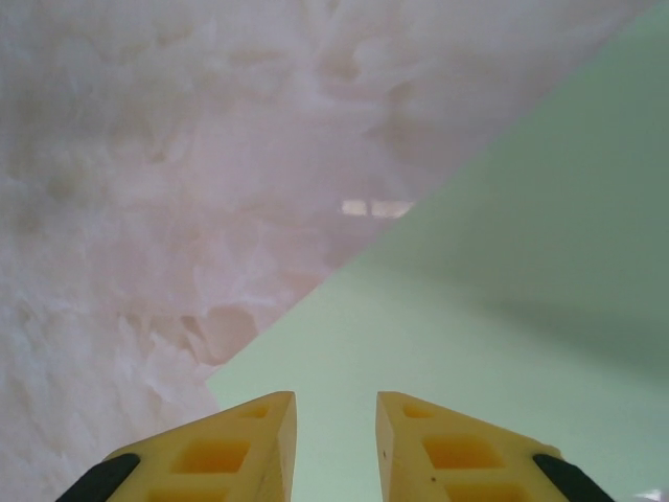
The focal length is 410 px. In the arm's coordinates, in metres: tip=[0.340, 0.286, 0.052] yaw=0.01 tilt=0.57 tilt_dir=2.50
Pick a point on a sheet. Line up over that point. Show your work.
Sheet: pixel (502, 314)
Spot straight below the gripper: (395, 354)
Error right in the image ≈ 0.031 m
Error up in the image ≈ 0.017 m
Image right, in the arm's axes = (cos(yaw), sin(yaw)) = (cos(0.01), sin(0.01)) = (1.000, 0.010)
Image up, in the arm's axes = (-sin(yaw), cos(yaw)) = (-0.010, 1.000)
Move = error right × image right + error up × image up = 0.031 × (1.000, 0.010) + 0.017 × (-0.010, 1.000) = (0.031, 0.017) m
Goal = tip + move = (0.340, 0.286) + (0.031, 0.017) = (0.371, 0.303) m
Length of the move = √(0.031² + 0.017²) = 0.035 m
Already lined up (within 0.02 m)? 0.035 ≥ 0.02, so no
